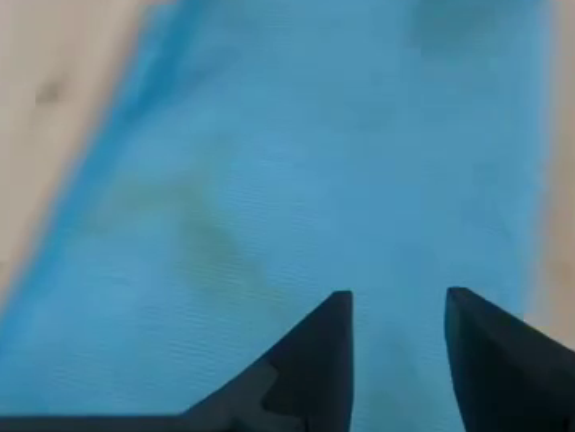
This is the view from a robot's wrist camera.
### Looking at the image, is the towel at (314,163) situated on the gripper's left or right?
Left

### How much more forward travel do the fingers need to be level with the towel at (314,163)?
81 mm

